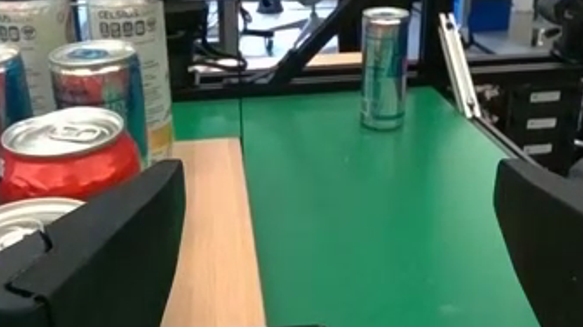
How long would the blue-tabbed can seen at (385,21) be if I held it up to a ruler?
Answer:
0.147 metres
Which of the red can seen at (68,150) or the blue-tabbed can seen at (385,21) is the shorter distance from the camera?
Answer:
The red can
Which one is more distant from the lens: the blue can seen at (96,65) or the tall white can seen at (122,9)?
Answer:
The tall white can
Let me know whether the blue-tabbed can seen at (385,21) exceeds 0.03 metres in width. Yes or no?
Answer:
Yes
Estimate the real-world distance between the blue-tabbed can seen at (385,21) and the blue can seen at (96,65).
Answer:
0.395 metres
